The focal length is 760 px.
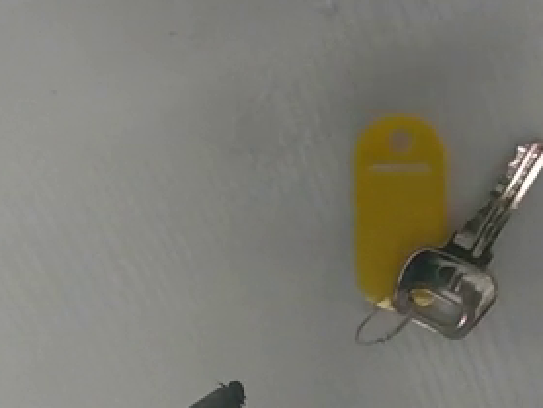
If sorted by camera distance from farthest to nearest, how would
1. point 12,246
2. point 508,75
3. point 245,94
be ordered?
point 12,246, point 245,94, point 508,75

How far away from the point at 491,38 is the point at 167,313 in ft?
0.365

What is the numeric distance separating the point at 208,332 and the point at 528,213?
92mm

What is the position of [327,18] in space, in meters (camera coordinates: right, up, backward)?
(0.014, 0.043, -0.185)

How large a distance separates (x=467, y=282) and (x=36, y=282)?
0.120 m

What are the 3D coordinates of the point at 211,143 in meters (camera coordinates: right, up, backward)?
(-0.014, 0.015, -0.200)

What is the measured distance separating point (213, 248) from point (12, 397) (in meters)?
0.082

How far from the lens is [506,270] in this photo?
0.184m

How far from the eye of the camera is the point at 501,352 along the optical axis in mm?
189

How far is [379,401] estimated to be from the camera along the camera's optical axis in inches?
7.93

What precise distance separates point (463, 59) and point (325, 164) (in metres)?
0.042

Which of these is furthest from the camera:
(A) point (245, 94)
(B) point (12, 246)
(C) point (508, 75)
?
(B) point (12, 246)

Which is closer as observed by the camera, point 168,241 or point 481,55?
point 481,55

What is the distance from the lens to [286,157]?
0.195m

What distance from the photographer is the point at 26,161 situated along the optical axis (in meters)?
0.216

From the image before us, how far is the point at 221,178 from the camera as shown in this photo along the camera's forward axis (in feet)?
0.660

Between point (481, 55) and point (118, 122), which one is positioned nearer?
point (481, 55)

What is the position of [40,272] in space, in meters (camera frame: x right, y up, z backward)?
(-0.063, -0.020, -0.223)

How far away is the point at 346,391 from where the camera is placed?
0.669ft

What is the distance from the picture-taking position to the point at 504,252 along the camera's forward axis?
7.21 inches

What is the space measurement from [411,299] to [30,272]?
4.19 inches

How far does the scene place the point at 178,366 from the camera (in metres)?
0.217

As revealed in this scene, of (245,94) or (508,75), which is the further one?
(245,94)
